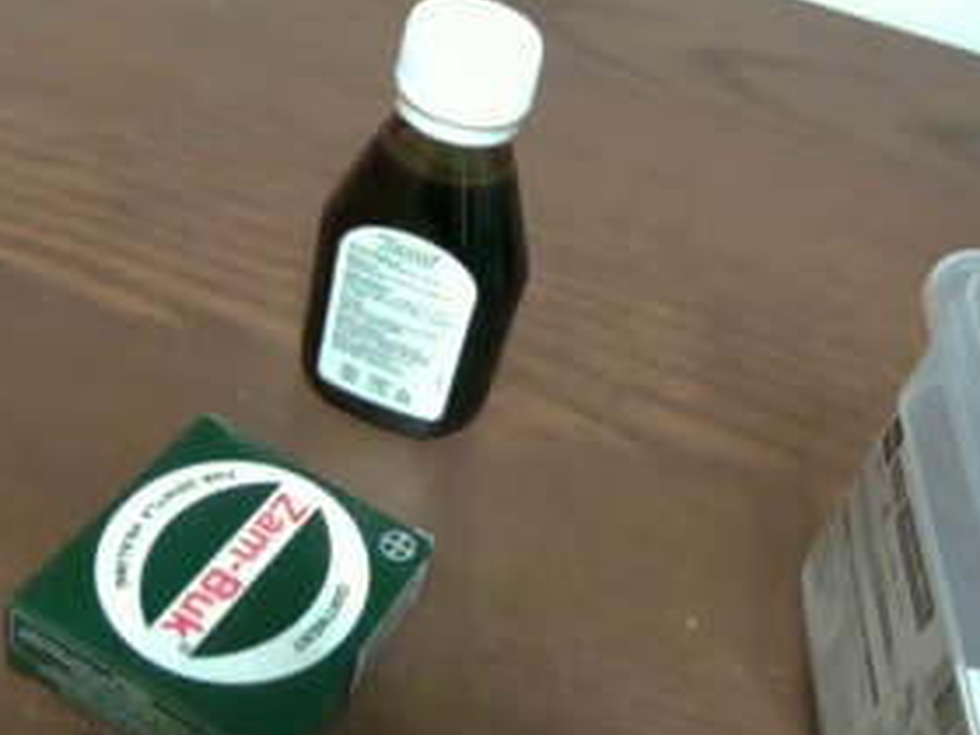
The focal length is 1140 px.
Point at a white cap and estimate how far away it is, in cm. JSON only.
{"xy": [470, 54], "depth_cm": 24.1}
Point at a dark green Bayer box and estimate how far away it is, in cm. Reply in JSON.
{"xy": [204, 621], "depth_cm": 22.9}
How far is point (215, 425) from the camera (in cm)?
26.3
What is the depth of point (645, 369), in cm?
35.2
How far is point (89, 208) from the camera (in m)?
0.34
